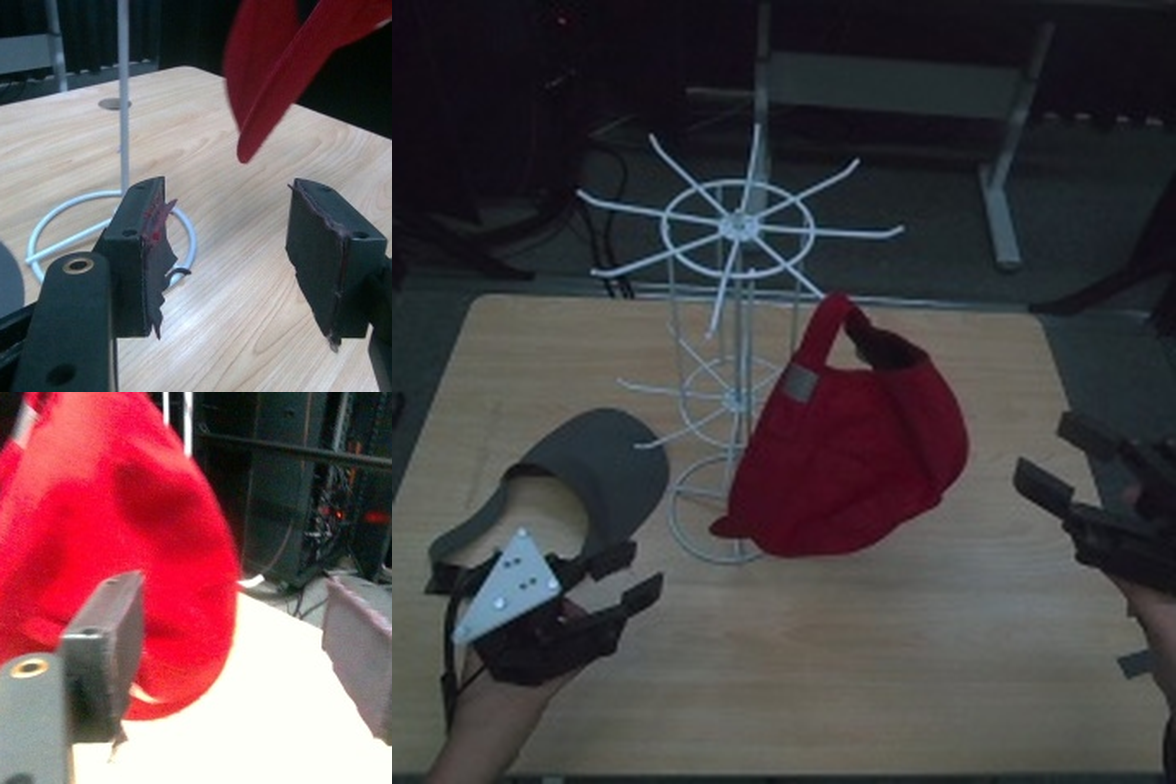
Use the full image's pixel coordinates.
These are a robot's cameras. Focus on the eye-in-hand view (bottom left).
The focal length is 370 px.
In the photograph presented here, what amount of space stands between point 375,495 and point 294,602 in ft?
2.107

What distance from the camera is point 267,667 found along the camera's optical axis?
56.4 cm

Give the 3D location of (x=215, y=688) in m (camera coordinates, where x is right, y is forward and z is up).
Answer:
(0.028, 0.526, -0.142)

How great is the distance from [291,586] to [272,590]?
4.21 inches

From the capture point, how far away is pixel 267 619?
678mm

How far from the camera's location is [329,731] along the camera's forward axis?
0.464 metres

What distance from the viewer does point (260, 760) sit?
1.401ft

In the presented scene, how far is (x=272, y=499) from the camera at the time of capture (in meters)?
1.720

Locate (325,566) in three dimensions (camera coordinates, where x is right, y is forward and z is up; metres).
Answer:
(0.726, 2.081, 0.120)

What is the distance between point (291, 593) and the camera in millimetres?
1941

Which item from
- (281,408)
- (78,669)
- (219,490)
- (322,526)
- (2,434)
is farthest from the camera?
(322,526)

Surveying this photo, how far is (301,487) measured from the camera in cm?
163.0

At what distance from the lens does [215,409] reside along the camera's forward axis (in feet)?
5.455

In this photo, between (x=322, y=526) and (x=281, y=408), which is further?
(x=322, y=526)

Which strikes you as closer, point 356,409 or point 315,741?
point 315,741

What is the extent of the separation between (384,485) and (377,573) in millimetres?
398

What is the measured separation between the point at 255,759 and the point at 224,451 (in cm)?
149.1
